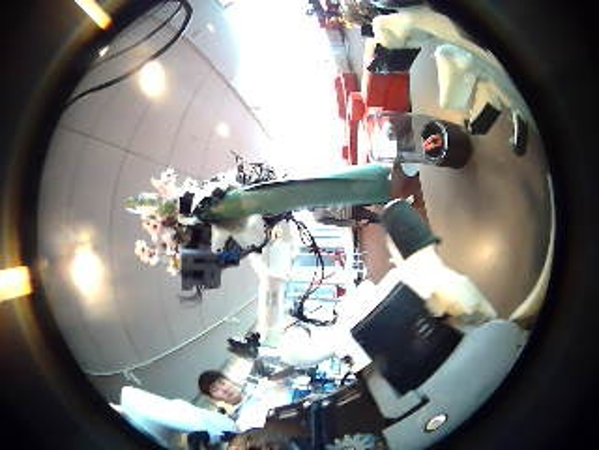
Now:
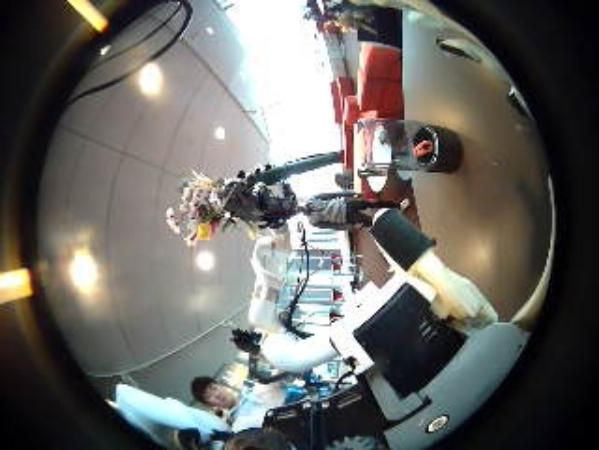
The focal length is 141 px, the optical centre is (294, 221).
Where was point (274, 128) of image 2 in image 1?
[277, 125]
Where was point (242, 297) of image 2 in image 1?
[246, 293]
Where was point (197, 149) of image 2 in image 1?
[200, 146]
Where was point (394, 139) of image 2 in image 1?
[400, 133]
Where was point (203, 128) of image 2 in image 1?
[205, 126]
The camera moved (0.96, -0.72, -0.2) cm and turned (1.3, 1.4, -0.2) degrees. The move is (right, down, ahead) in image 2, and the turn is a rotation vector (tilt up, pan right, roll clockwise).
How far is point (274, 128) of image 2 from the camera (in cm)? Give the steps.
Same point in image 1: (277, 125)
Lens distortion: too large to triangulate
Estimated depth: about 430.4 cm
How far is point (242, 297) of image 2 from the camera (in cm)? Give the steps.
Same point in image 1: (246, 293)
Lens distortion: too large to triangulate
Estimated depth: about 258.8 cm
